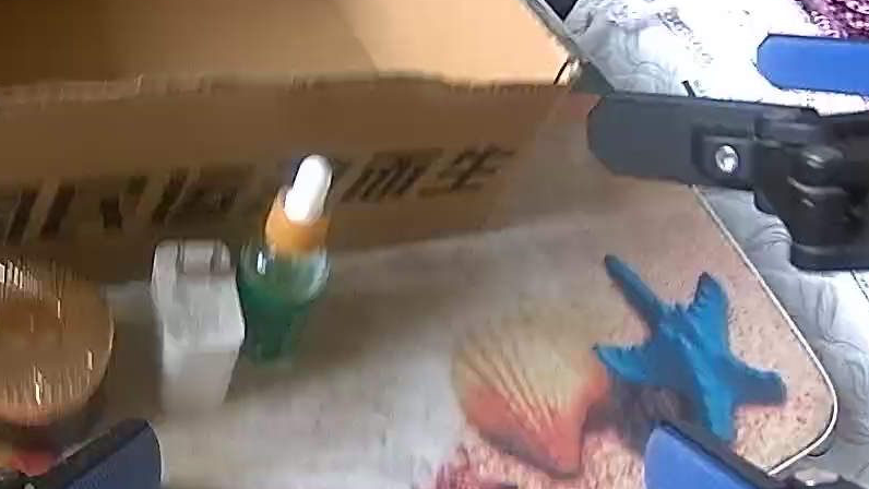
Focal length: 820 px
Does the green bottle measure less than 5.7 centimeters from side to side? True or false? True
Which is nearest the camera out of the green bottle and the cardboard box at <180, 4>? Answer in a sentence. Of the green bottle and the cardboard box at <180, 4>, the shallower in depth is the green bottle.
